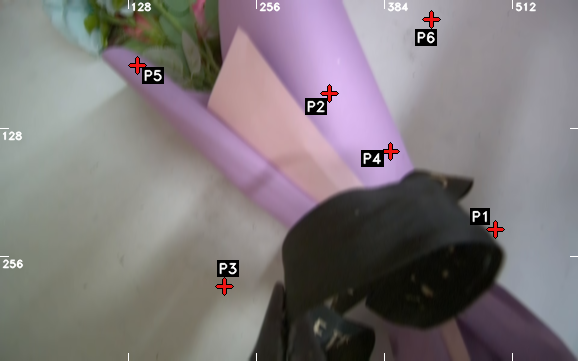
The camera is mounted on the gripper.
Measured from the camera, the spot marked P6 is 27.9 cm away.
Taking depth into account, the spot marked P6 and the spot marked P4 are 29.1 cm apart.
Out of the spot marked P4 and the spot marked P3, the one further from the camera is the spot marked P3.
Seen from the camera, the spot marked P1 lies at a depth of 19.3 cm.
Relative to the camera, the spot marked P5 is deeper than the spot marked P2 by 2.7 cm.
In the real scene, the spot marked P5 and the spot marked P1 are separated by 32.1 cm, point to point.
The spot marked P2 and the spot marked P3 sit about 15.4 cm from each other.
